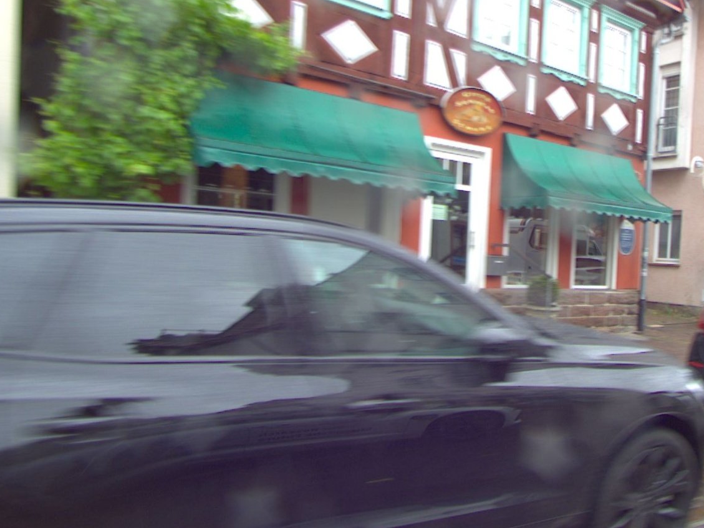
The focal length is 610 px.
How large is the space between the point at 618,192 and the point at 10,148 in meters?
8.51

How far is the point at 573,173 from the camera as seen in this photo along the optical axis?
31.7ft

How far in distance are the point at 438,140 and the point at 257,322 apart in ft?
23.3

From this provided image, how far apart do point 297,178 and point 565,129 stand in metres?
5.01

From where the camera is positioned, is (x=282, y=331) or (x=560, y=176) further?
(x=560, y=176)

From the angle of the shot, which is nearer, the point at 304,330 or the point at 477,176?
the point at 304,330

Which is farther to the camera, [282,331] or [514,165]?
[514,165]

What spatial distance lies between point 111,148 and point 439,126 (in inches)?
176

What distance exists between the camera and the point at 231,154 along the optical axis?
625 cm

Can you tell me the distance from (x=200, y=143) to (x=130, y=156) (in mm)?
663

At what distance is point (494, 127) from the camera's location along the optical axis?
936 cm

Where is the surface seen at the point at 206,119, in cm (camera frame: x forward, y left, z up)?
(651, 146, 142)

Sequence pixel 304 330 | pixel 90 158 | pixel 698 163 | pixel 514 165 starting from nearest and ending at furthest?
pixel 304 330, pixel 90 158, pixel 514 165, pixel 698 163

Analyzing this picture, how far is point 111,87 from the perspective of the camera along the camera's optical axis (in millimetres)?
6115

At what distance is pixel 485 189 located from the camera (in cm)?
929

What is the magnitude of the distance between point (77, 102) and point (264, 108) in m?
1.86

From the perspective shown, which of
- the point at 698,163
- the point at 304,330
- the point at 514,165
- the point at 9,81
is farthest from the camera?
the point at 698,163

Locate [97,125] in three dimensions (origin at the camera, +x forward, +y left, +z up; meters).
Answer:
(6.40, 2.47, 1.31)

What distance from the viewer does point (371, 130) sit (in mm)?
7833

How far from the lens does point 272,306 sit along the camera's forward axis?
7.26 feet

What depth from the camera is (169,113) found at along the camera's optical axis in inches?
250

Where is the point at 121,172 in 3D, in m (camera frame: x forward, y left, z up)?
(6.41, 2.26, 0.87)

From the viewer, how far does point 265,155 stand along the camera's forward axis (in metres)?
6.37
